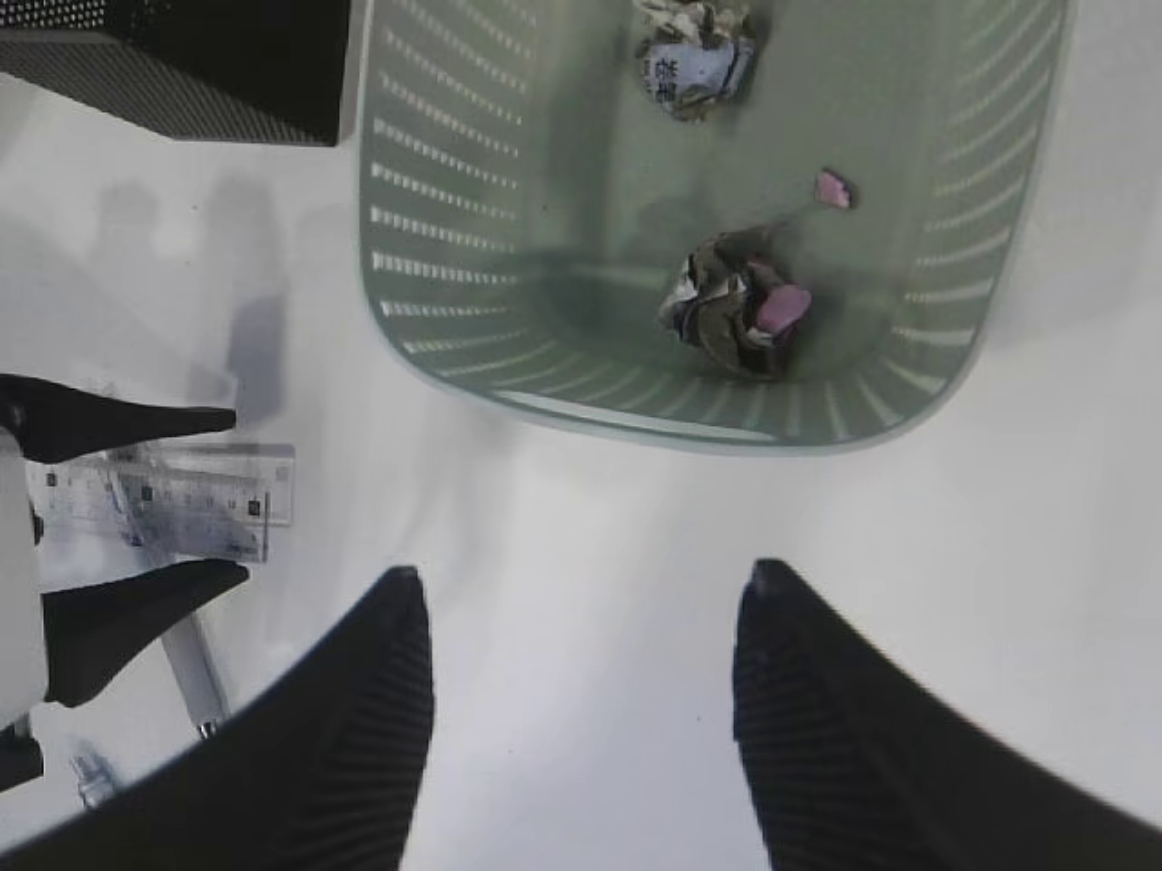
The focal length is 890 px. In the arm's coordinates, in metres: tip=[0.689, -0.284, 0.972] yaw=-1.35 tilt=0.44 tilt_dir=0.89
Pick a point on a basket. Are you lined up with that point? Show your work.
Basket: at (534, 200)
Spot straight below the gripper: (717, 434)
Offset right in the image ≈ -0.063 m
Offset up in the image ≈ 0.078 m
Image right, in the arm's axes = (cos(yaw), sin(yaw)) = (cos(-1.35), sin(-1.35)) = (0.219, -0.976)
Image up, in the arm's axes = (-sin(yaw), cos(yaw)) = (0.976, 0.219)
Move = offset right × image right + offset up × image up = -0.063 × (0.219, -0.976) + 0.078 × (0.976, 0.219) = (0.062, 0.079) m
New position = tip + move = (0.689, -0.284) + (0.062, 0.079) = (0.751, -0.205) m
Length of the move = √(0.062² + 0.079²) = 0.100 m
Lined up (within 0.02 m)? 0.100 ≥ 0.02, so no
